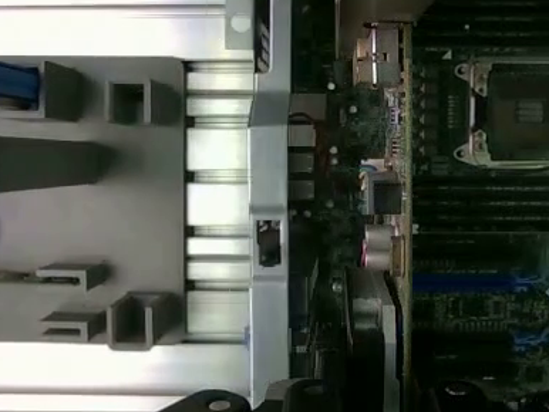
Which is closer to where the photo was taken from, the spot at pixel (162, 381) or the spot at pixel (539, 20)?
The spot at pixel (539, 20)
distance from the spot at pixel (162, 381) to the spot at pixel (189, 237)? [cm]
About 10.9 cm
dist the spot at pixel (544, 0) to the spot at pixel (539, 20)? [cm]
About 1.4 cm
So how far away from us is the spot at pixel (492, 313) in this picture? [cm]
About 37.7 cm
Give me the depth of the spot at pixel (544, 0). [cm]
About 35.0 cm
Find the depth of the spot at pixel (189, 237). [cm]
About 42.1 cm
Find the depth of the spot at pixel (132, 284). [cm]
About 42.5 cm
